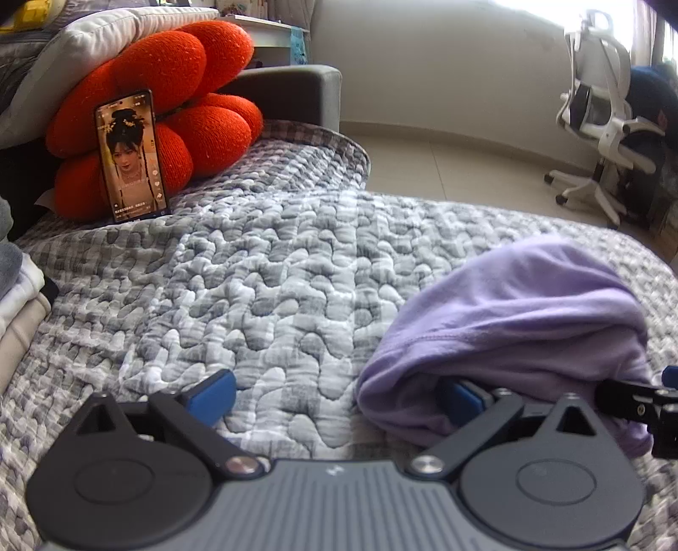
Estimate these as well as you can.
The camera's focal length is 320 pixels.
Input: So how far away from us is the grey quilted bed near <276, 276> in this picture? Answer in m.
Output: 0.204
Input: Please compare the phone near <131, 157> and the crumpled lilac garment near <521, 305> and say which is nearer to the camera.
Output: crumpled lilac garment
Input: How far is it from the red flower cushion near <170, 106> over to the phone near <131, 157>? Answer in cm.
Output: 10.2
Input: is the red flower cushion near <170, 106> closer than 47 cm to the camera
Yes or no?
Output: Yes
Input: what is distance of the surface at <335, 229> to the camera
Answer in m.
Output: 0.238
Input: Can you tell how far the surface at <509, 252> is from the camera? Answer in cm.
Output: 16.0
